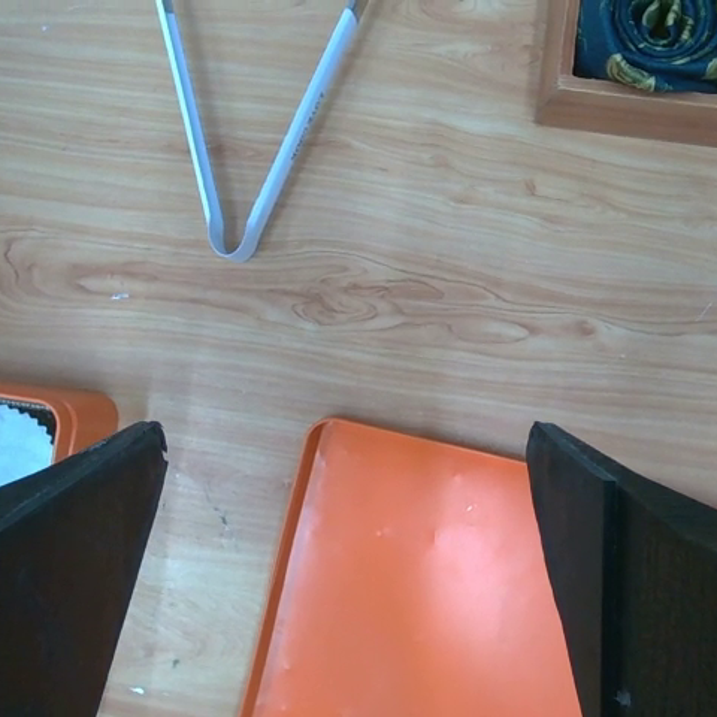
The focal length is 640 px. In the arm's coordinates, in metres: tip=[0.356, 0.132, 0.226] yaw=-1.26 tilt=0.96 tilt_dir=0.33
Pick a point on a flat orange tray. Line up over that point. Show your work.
Flat orange tray: pixel (414, 583)
Going straight down, the gripper lands at: (371, 425)
Gap right in the image: about 0.023 m
Gap up in the image: about -0.085 m
Image right, in the arm's axes = (cos(yaw), sin(yaw)) = (cos(-1.26), sin(-1.26)) = (0.306, -0.952)
Image up, in the arm's axes = (-sin(yaw), cos(yaw)) = (0.952, 0.306)
Move = gap right * image right + gap up * image up = 0.023 * (0.306, -0.952) + (-0.085) * (0.952, 0.306) = (-0.074, -0.048) m
Goal = tip + move = (0.356, 0.132) + (-0.074, -0.048) = (0.282, 0.084) m
Length of the move = sqrt((-0.074)^2 + (-0.048)^2) = 0.088 m
Lined up to begin with (within 0.02 m)? 0.088 >= 0.02, so no
